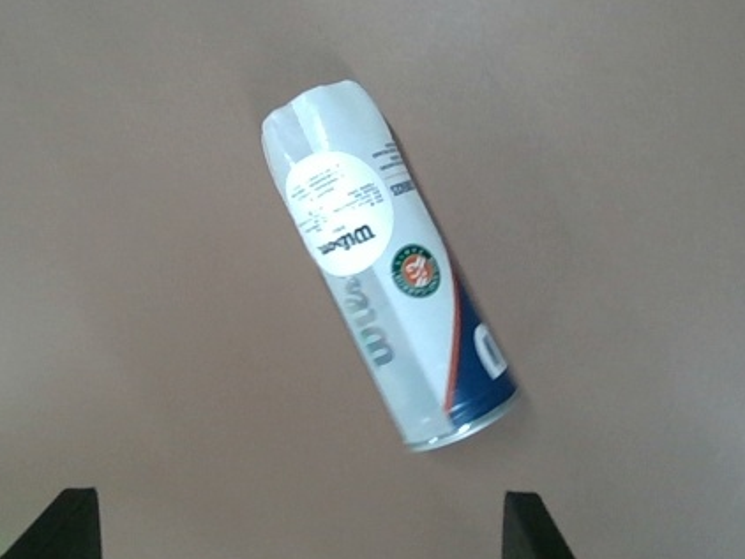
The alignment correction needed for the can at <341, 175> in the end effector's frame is 8 mm to the right and 97 mm up.
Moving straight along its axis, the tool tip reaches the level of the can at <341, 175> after 226 mm.
